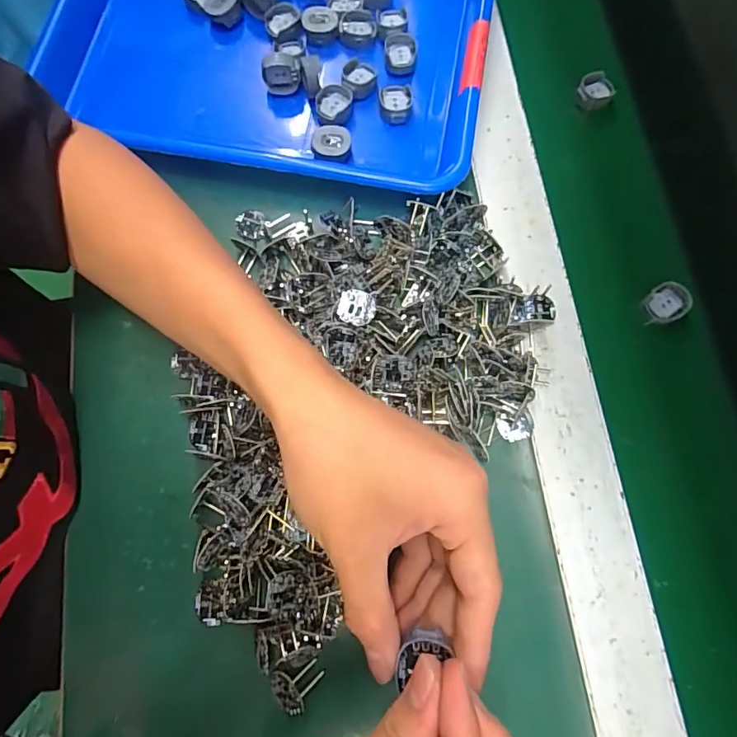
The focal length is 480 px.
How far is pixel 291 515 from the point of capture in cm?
27.5

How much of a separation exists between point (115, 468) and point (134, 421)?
31mm

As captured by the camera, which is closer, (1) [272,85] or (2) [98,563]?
(2) [98,563]

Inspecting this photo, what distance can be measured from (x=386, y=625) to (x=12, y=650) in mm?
690

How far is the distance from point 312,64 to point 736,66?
4.125 ft

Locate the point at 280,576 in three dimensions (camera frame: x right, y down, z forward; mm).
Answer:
(-48, 114, 264)

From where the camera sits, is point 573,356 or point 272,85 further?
point 272,85

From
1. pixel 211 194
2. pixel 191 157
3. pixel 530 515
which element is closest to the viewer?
pixel 530 515

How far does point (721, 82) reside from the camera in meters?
1.143

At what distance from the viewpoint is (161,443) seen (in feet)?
1.012

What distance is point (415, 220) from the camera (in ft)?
1.081

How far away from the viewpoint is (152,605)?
0.931ft

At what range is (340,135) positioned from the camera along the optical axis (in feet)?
1.126

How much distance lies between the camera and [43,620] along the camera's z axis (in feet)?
2.117

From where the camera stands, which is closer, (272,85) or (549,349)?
(549,349)

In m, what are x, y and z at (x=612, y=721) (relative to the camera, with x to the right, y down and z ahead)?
(0.136, 0.196, 0.274)

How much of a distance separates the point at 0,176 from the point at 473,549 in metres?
0.261

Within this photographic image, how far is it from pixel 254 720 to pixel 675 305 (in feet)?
1.221

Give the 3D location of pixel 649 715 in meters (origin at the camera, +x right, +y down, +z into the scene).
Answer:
(0.156, 0.193, 0.274)

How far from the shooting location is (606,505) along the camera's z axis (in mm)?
300

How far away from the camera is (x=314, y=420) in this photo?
0.643 ft

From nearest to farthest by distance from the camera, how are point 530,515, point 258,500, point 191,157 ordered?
point 258,500 → point 530,515 → point 191,157

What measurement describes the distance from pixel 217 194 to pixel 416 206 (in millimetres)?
160
